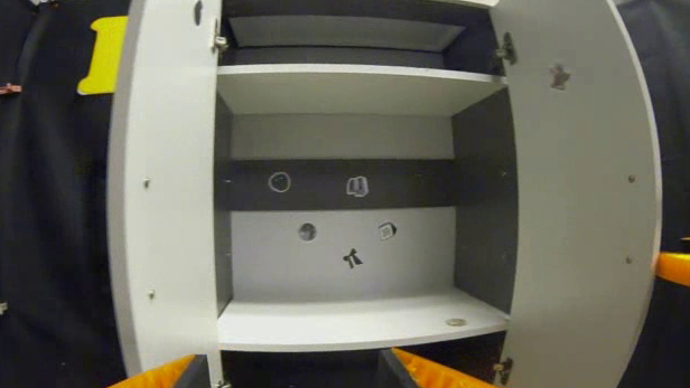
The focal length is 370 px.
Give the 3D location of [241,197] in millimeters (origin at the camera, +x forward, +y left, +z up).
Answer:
(770, 229, -9)

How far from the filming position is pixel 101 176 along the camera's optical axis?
2.739 ft

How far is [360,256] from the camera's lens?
0.81m

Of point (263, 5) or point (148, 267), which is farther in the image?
point (263, 5)

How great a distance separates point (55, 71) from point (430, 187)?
1.15 m

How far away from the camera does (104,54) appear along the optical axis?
0.83 m

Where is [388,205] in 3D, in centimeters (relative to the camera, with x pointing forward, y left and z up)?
(81.5, -9.9, -2.9)

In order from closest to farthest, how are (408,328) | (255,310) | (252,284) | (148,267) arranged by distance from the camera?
(148,267) < (408,328) < (255,310) < (252,284)

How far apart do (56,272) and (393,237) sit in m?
0.94

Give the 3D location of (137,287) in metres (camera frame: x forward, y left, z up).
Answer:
(0.220, 0.148, -0.079)

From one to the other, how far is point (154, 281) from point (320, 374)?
64.6 centimetres

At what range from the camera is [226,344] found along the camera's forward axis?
473mm

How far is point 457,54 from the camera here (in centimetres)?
73.5

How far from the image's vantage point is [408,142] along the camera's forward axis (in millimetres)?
824

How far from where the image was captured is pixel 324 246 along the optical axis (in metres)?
0.80

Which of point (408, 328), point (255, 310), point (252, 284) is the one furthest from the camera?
point (252, 284)

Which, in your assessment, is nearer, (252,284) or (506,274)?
(506,274)

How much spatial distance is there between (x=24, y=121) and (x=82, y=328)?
736 millimetres

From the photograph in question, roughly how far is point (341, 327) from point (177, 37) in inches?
21.51

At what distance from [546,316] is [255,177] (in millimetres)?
651

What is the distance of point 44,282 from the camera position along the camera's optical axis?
73.4 centimetres

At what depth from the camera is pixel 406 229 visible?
82.2cm

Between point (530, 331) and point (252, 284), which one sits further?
point (252, 284)
